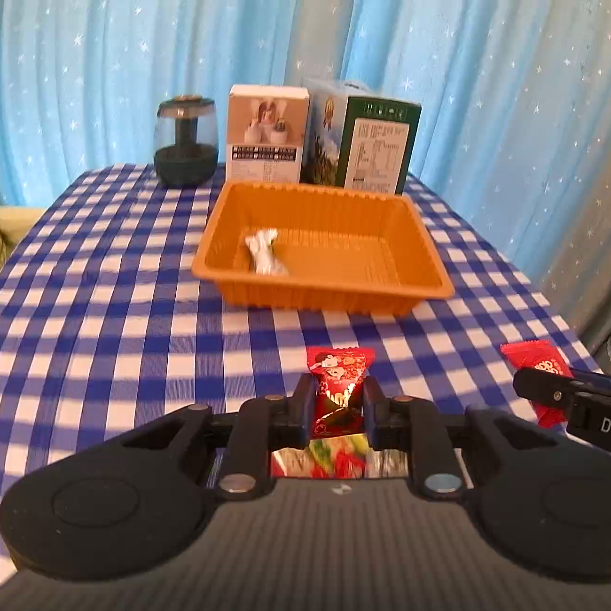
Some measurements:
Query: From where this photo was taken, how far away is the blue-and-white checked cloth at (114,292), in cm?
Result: 36.0 centimetres
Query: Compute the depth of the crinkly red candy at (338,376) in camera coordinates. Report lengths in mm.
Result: 148 millimetres
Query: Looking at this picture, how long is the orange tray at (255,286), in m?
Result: 0.275 metres
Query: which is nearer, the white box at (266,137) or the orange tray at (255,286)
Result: the orange tray
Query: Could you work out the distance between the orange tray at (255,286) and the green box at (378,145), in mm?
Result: 315 millimetres
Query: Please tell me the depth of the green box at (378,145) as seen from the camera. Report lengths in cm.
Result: 51.5 centimetres
